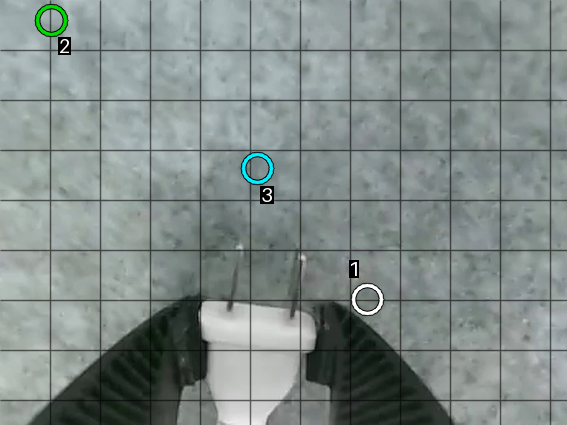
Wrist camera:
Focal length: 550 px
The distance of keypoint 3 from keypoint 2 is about 5.4 cm.
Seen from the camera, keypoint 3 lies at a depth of 13.0 cm.
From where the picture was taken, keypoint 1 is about 13.8 cm away.
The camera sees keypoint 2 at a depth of 11.9 cm.
